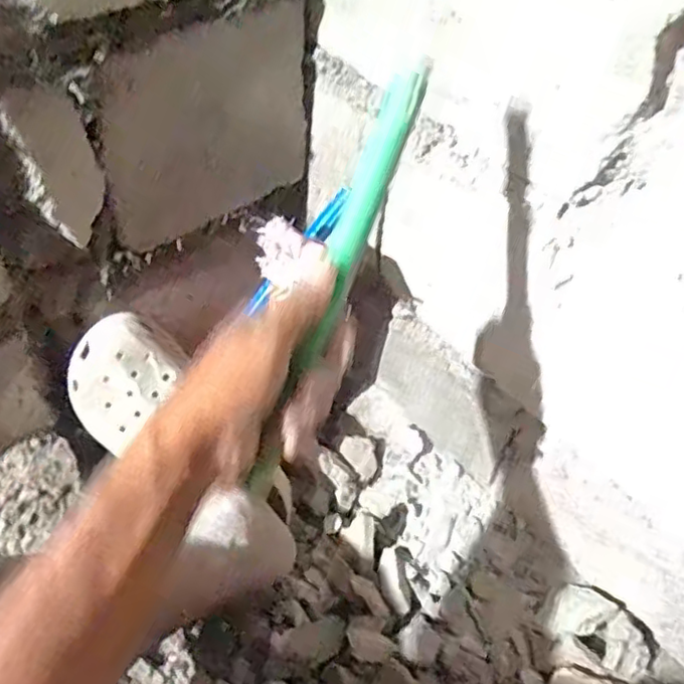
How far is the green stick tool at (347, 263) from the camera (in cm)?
38.2
